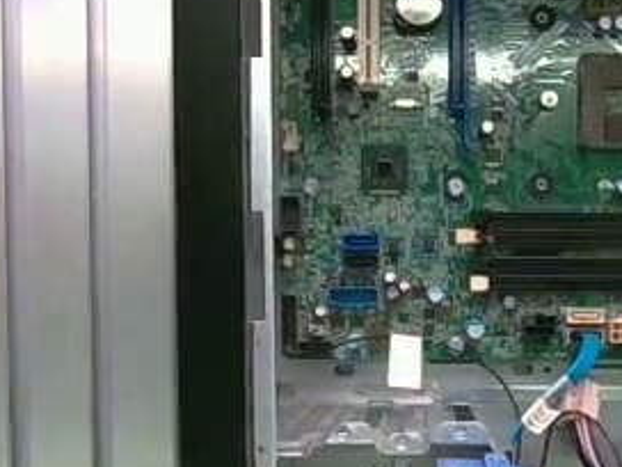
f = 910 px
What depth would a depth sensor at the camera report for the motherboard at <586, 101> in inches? 16.0 inches
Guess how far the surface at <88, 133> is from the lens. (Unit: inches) 17.8 inches
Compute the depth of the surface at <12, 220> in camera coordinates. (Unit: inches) 17.8 inches
